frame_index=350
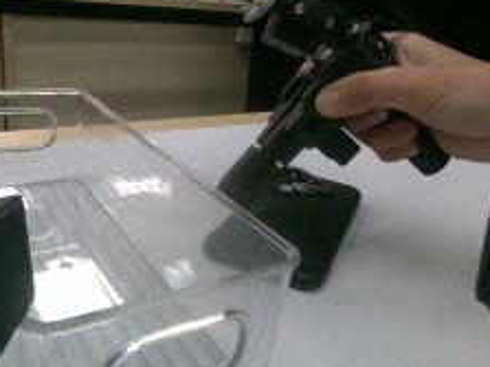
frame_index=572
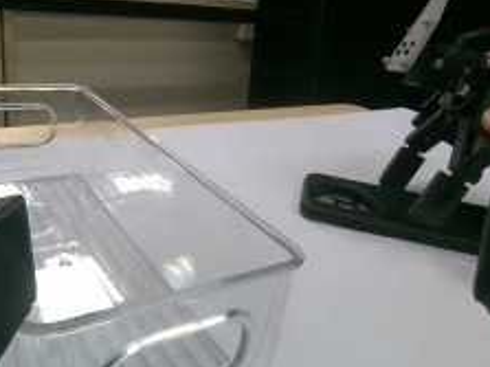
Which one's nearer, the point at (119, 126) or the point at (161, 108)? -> point at (119, 126)
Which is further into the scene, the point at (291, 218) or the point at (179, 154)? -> point at (179, 154)
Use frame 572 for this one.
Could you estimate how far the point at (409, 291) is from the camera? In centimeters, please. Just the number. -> 29.7
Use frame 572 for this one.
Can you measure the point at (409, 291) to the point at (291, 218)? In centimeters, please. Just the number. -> 10.1
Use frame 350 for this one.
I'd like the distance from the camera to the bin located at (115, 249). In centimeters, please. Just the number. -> 29.5
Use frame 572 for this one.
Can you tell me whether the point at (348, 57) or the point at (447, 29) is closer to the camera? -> point at (447, 29)
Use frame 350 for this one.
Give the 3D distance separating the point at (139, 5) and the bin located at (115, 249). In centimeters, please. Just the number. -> 108.5
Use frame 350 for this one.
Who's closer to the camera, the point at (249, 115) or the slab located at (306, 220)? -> slab located at (306, 220)
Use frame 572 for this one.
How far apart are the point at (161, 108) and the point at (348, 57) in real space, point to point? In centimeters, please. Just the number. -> 72.8
